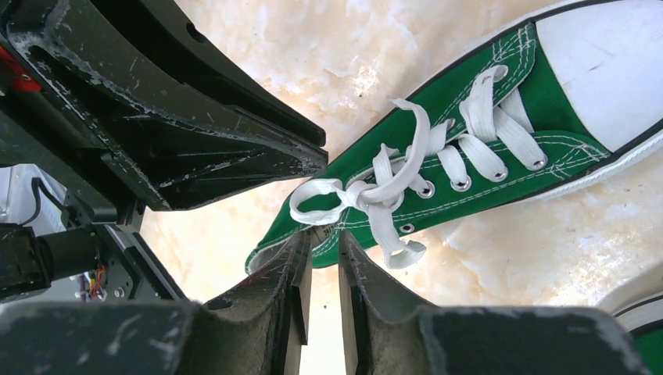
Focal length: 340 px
Seen from the wrist camera, if the gripper carried a box over to the white toe cap located at [601, 39], which way would the gripper move, left or right? Format: JSON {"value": "right"}
Which way, left or right, is the wrong direction to pan the camera to centre the white toe cap located at [601, 39]? Format: JSON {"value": "left"}
